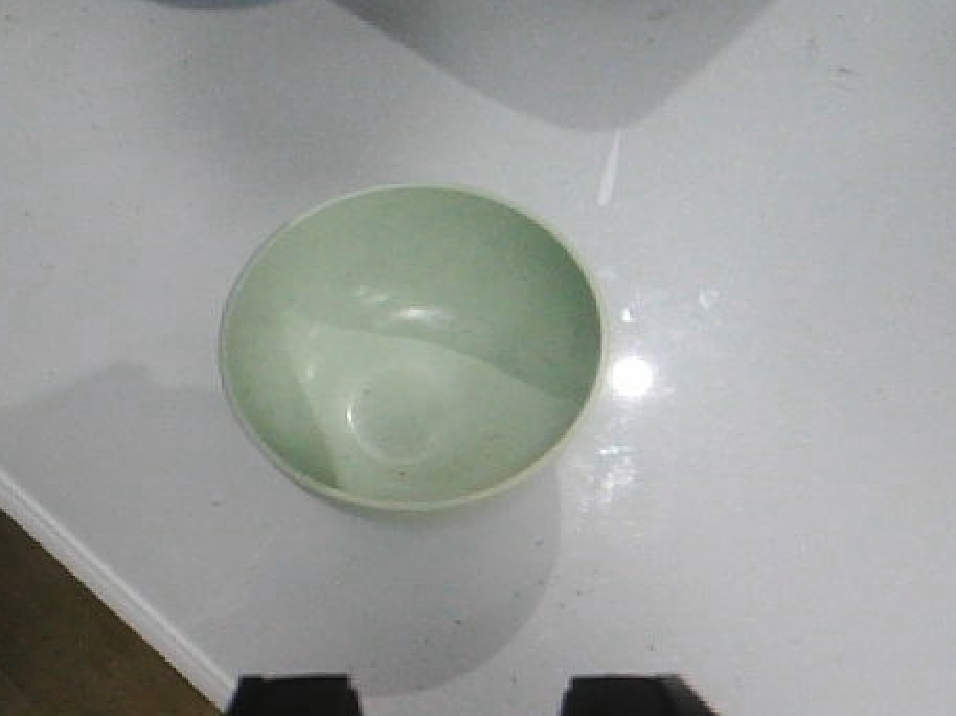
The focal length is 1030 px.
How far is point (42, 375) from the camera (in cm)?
42.2
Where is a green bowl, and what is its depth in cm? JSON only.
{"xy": [413, 327], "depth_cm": 41.9}
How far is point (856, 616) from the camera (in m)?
0.373
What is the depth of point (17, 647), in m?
1.175
